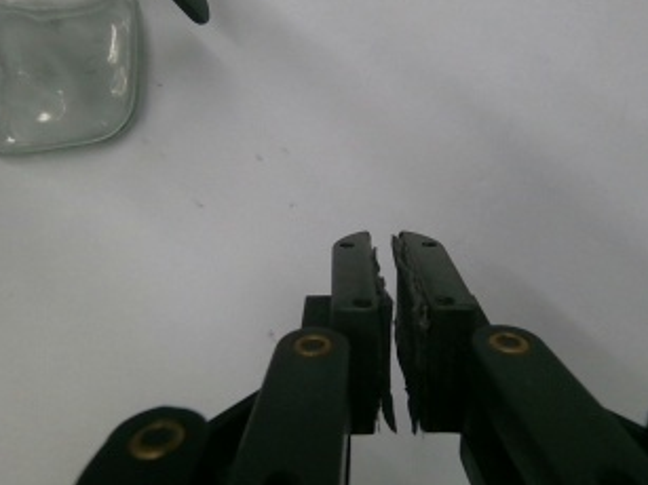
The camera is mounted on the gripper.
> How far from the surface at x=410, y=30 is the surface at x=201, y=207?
101 millimeters
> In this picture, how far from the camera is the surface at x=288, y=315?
155 millimeters
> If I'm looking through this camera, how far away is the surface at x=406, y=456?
140 millimeters
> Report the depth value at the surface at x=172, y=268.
165 millimeters
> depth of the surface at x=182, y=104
178 millimeters
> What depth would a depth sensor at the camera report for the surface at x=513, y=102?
157 millimeters
